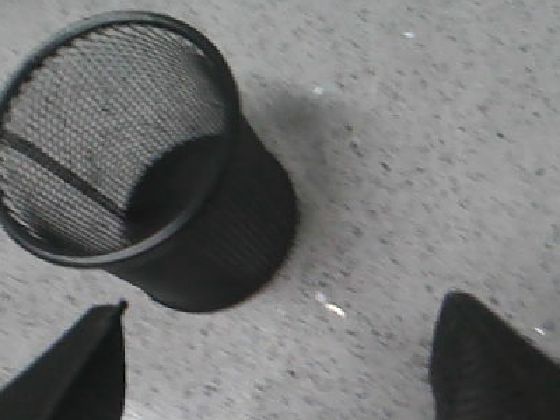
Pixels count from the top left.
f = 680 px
From where the picture was taken, the point at [366, 195] is about two hundred ninety-one millimetres away.
In this image, the depth of the point at [458, 326] is roughly one hundred one millimetres.
From the camera's viewpoint, the farther of the point at [34, 251] and the point at [422, 72] is the point at [422, 72].
